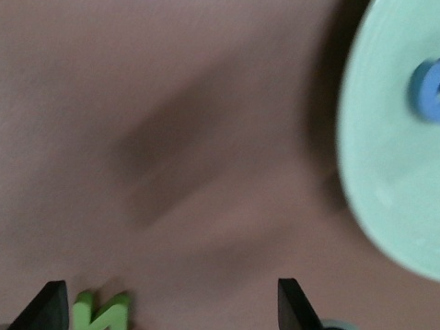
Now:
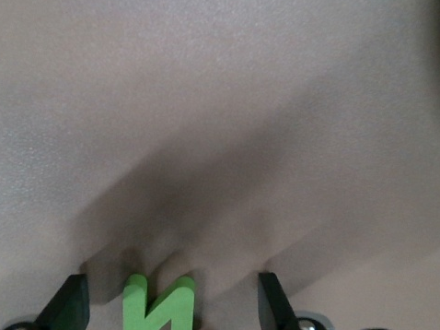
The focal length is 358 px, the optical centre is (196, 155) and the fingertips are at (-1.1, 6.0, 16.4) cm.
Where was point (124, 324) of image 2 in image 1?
[74, 329]
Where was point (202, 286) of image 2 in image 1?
[135, 300]
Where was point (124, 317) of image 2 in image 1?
[74, 324]
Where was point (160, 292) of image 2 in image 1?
[101, 305]
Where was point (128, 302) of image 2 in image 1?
[77, 314]
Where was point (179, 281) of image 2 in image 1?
[115, 299]
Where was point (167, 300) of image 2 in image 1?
[106, 313]
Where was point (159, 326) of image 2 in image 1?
out of view
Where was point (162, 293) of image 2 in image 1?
[103, 306]
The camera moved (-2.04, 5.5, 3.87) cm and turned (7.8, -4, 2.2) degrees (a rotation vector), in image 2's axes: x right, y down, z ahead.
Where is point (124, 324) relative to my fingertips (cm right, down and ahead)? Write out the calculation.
In image 1: (74, 329)
Lens distortion: small
With the camera's turn undone = (74, 329) rotated by (-7.8, 4, -2.2) degrees = (101, 394)
Disparity in y = 394 - 324 = 70 px
Pixels from centre = 394 - 155 = 239 px
Depth = (focal length * move down - pixels from centre * move ahead) / disparity = (358 * 5.5 - 239 * 3.87) / 70 = (1969 - 924.93) / 70 = 1044.07 / 70 = 14.9 cm
Right of the camera = (x - centre x) * depth / focal length = (124 - 196) * 14.9 / 358 = -3.0 cm
Down from the camera = (y - centre y) * depth / focal length = (324 - 155) * 14.9 / 358 = 7.0 cm
Offset = (right, down, depth) - fingertips = (-3.0, 7.0, 14.9) - (-1.1, 6.0, 16.4) = (-1.9, 1.0, -1.5) cm
Is that point where the fingertips would close? yes
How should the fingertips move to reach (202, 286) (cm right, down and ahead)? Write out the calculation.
In image 1: (135, 300)
Lens distortion: small
With the camera's turn undone = (135, 300) rotated by (-7.8, 4, -2.2) degrees = (164, 361)
Disparity in y = 361 - 286 = 75 px
Pixels from centre = 361 - 155 = 206 px
Depth = (focal length * move down - pixels from centre * move ahead) / disparity = (358 * 5.5 - 206 * 3.87) / 75 = (1969 - 797.22) / 75 = 1171.78 / 75 = 15.6 cm
Right of the camera = (x - centre x) * depth / focal length = (202 - 196) * 15.6 / 358 = 0.3 cm
Down from the camera = (y - centre y) * depth / focal length = (286 - 155) * 15.6 / 358 = 5.7 cm
Offset = (right, down, depth) - fingertips = (0.3, 5.7, 15.6) - (-1.1, 6.0, 16.4) = (1.4, -0.3, -0.8) cm
Is that point where the fingertips would close? yes
